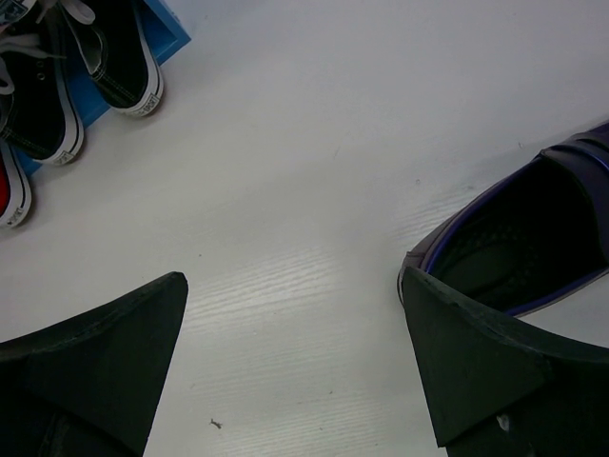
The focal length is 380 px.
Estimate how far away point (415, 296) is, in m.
0.13
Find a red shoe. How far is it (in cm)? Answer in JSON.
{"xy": [15, 192], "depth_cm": 41.5}
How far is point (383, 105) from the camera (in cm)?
36.1
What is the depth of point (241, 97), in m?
0.40
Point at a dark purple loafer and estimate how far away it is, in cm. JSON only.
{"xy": [527, 243], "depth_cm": 28.3}
